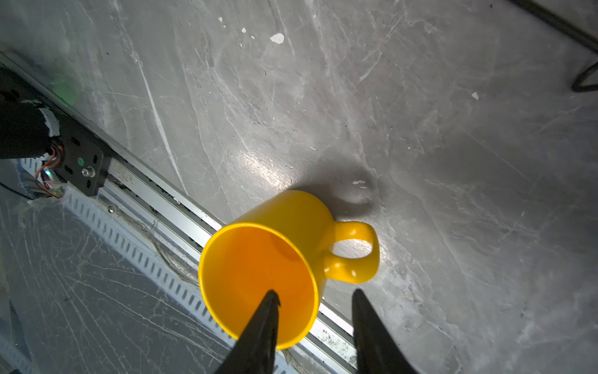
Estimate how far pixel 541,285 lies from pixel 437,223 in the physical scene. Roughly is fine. ~98 millimeters
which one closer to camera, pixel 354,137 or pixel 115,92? pixel 354,137
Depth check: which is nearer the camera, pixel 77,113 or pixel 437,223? pixel 437,223
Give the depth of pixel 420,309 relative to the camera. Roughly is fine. ~208 millimeters
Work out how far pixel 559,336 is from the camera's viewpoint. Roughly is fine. ~184 millimeters
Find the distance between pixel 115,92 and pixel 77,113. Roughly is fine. ~69 millimeters
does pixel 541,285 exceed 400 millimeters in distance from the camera no
